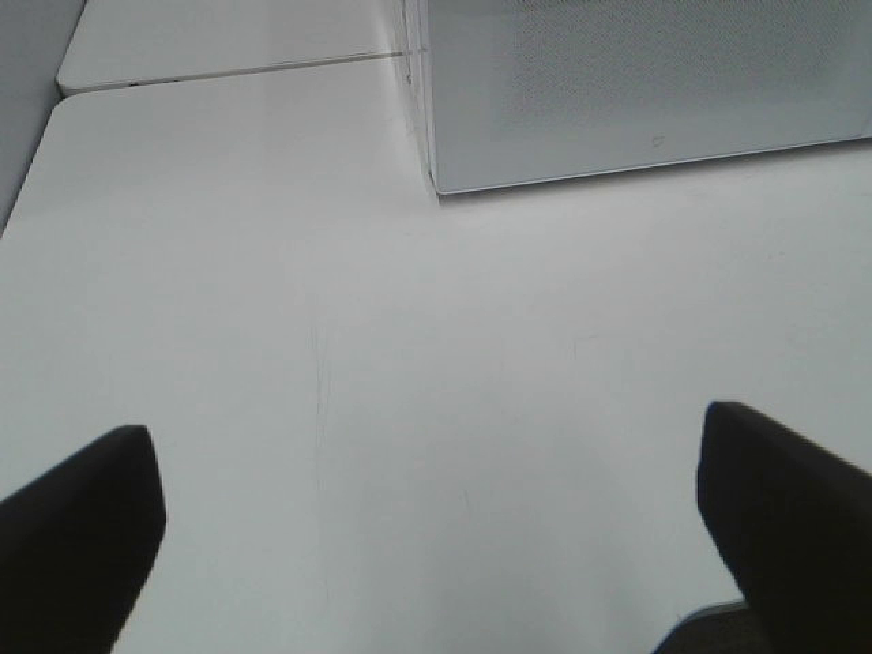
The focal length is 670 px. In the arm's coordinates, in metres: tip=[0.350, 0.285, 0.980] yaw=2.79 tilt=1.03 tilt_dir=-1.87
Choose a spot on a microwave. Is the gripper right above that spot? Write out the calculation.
Microwave: pixel (532, 89)
Where the gripper would land: below the image
Gap right in the image ≈ 0.057 m
Gap up in the image ≈ 0.344 m
Image right, in the arm's axes = (cos(yaw), sin(yaw)) = (cos(2.79), sin(2.79)) = (-0.939, 0.344)
Image up, in the arm's axes = (-sin(yaw), cos(yaw)) = (-0.344, -0.939)
Move = gap right · image right + gap up · image up = 0.057 · (-0.939, 0.344) + 0.344 · (-0.344, -0.939) = (-0.172, -0.303) m
Target = tip + move = (0.350, 0.285) + (-0.172, -0.303) = (0.178, -0.018) m
Distance to move = √((-0.172)² + (-0.303)²) = 0.348 m
Lined up (within 0.02 m)? 0.348 ≥ 0.02, so no
